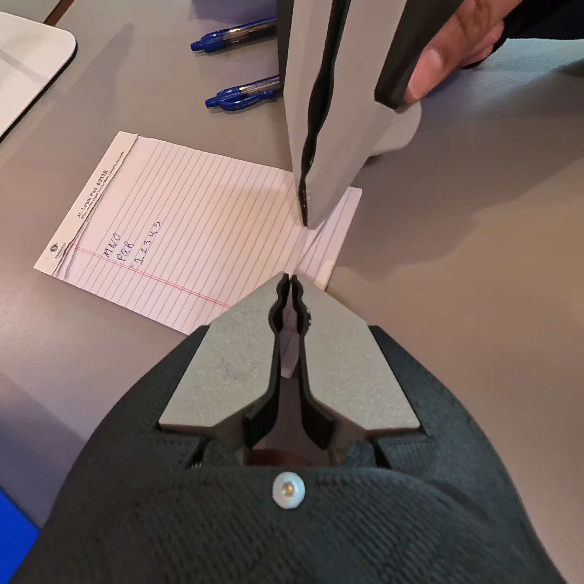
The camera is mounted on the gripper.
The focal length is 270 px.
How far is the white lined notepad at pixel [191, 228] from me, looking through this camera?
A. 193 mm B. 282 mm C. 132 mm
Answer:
A.
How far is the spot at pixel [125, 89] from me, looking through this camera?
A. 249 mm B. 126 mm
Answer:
A.
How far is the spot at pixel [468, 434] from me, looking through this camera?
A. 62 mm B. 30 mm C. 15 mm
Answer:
A.
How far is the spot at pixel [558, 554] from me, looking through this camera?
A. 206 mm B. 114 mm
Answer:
B.
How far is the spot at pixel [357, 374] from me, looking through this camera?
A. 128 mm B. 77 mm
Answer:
B.
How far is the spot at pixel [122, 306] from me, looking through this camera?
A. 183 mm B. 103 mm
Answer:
A.
